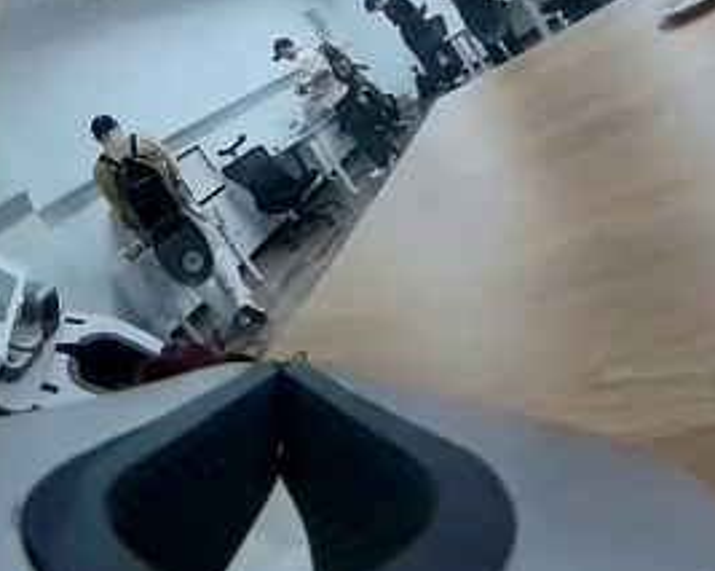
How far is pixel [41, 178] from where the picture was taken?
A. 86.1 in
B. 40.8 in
A
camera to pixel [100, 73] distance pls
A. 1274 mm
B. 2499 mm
B
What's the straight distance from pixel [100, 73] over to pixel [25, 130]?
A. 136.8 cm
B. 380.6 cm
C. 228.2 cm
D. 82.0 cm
D
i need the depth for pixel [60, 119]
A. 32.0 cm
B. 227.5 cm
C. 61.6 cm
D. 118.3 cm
B
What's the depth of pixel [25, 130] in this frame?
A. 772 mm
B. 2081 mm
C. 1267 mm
B
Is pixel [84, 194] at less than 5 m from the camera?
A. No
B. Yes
B
